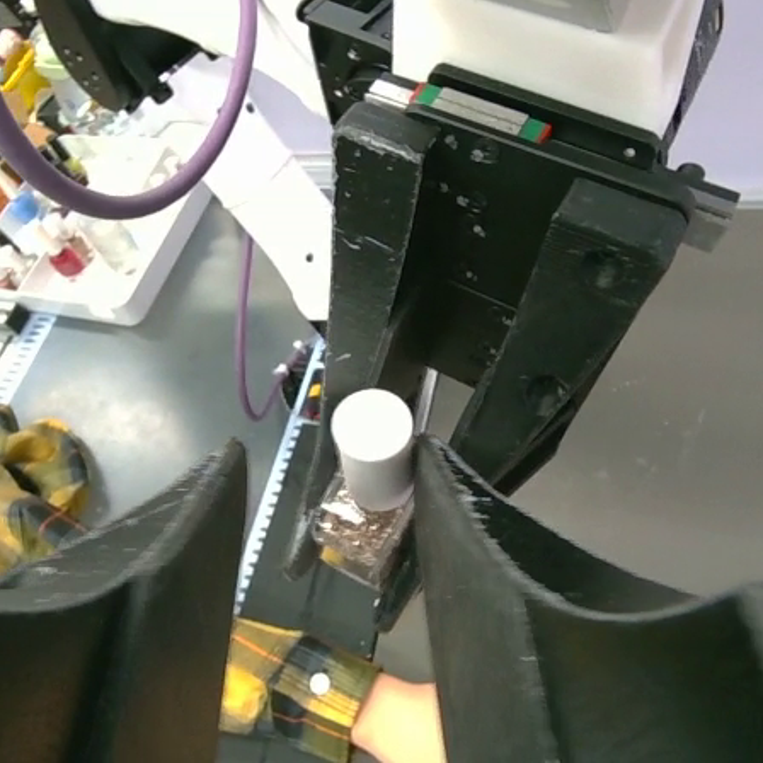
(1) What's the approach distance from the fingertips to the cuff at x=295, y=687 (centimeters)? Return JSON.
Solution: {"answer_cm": 3.5}
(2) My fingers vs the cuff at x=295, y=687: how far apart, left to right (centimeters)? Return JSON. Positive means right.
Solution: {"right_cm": -3.0}
